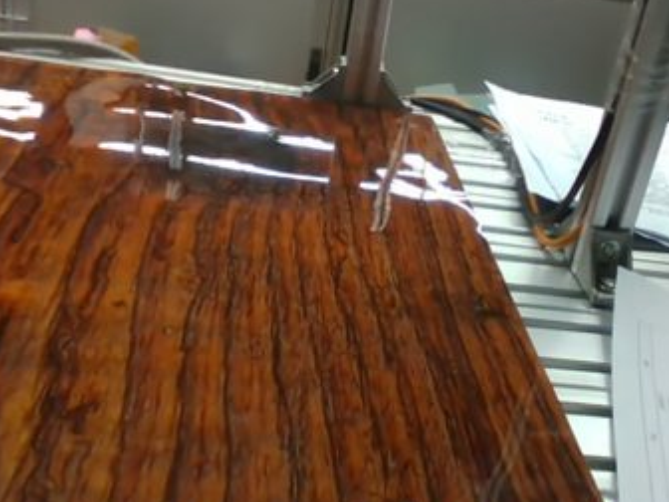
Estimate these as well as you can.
Query: Could you estimate how far point (443, 263) is from the camera, in inches? Number only.
Result: 21.6
Query: Could you estimate how far point (496, 321) is from the camera, in inches? Number only.
Result: 19.5
Query: Could you estimate how far point (271, 204) is from the camera, in inches? Number only.
Result: 23.1
Query: Could you estimate how far point (554, 481) is from the camera, in inches? Number only.
Result: 15.0
Query: Could you estimate how far point (154, 210) is from the camera, in inches? Number only.
Result: 21.8
Query: Could you estimate how far point (186, 489) is from the camera, in inches? Number only.
Result: 13.7
Query: Work out how far point (456, 307) is from the camera's viewpoint. Report lengths in inches. Number only.
Result: 19.8
Query: How distant is point (456, 307) from point (443, 263), in inches? Number only.
Result: 2.0
